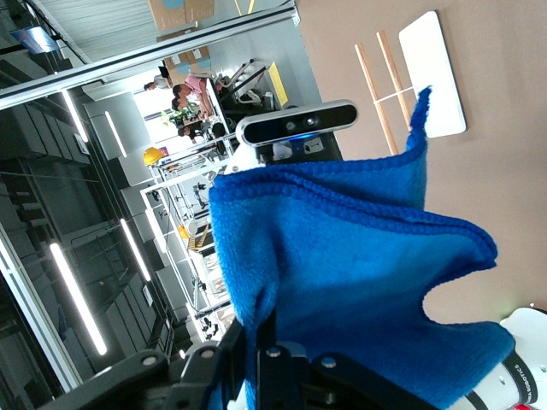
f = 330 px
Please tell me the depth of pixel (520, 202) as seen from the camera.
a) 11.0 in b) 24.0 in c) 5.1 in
b)
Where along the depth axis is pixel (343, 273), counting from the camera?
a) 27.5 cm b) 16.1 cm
b)
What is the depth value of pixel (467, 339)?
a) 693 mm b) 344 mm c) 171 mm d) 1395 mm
c)
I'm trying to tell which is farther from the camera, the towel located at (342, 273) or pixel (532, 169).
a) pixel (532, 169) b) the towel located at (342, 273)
a)
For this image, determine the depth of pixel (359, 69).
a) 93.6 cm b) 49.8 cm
a)
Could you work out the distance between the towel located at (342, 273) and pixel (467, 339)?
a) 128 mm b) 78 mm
b)
